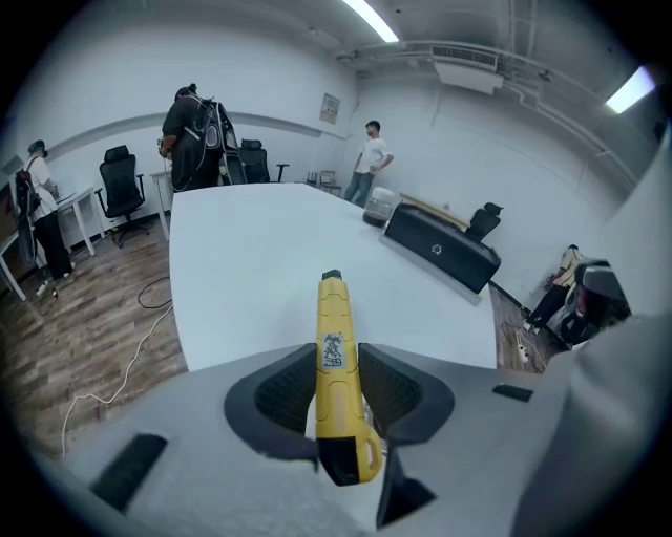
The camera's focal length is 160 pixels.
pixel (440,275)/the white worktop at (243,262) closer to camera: the white worktop at (243,262)
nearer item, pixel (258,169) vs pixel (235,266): pixel (235,266)
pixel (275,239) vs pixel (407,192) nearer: pixel (275,239)
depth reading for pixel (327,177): 305.3 cm
